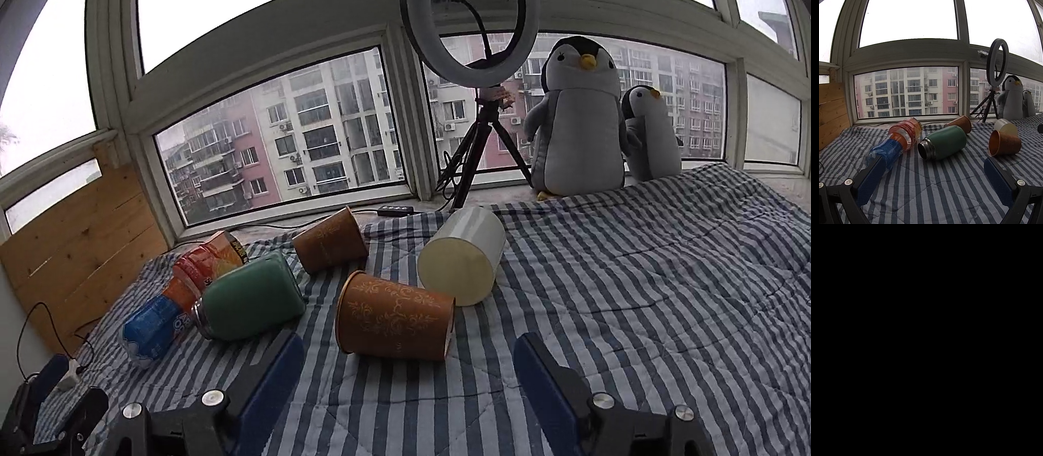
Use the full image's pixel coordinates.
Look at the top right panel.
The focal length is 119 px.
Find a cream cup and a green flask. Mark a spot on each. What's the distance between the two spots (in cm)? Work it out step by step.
Cream cup: pixel (1006, 126), depth: about 33.8 cm
Green flask: pixel (942, 142), depth: about 28.2 cm
Offset in the image plane: about 21.7 cm
Depth offset = 33.8 - 28.2 = 5.6 cm
Total distance = sqrt(offset in the image plane^2 + depth offset^2) = sqrt(21.7^2 + 5.6^2) = 22.4 cm
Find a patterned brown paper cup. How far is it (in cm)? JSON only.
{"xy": [1005, 145], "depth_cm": 26.3}
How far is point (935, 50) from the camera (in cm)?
52.9
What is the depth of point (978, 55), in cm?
55.5
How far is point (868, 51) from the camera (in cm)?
48.6
